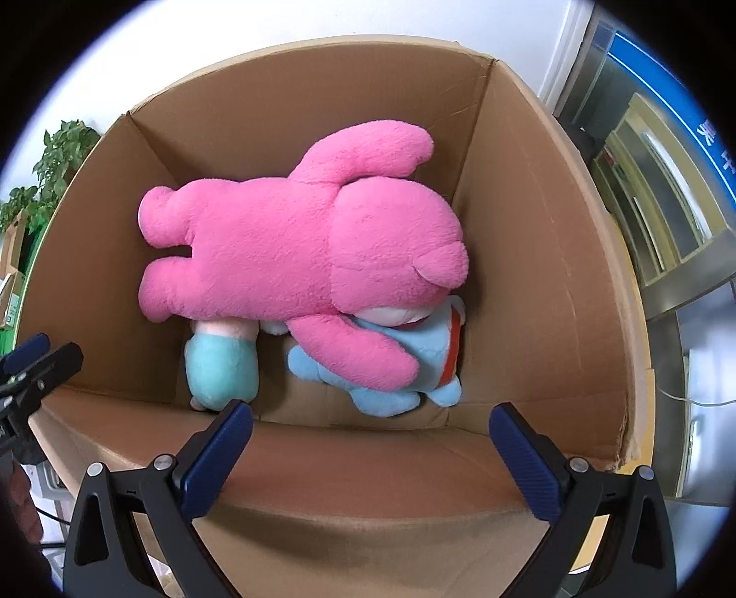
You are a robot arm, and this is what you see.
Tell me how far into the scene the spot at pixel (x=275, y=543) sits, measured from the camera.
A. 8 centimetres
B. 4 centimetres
A
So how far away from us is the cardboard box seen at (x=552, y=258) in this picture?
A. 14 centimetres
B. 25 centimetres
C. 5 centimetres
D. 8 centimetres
A
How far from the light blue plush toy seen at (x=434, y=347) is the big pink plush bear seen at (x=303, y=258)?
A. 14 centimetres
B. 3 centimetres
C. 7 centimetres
A
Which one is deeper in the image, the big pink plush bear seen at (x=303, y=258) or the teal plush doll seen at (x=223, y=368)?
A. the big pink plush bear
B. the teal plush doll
B
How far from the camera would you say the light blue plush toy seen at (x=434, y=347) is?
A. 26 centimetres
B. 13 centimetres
A
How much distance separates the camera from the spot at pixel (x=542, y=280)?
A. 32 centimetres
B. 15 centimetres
B
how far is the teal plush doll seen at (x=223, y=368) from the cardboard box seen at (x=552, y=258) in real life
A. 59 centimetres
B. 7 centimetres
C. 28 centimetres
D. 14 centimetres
C
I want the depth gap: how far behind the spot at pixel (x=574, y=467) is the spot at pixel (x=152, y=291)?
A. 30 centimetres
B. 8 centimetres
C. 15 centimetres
C
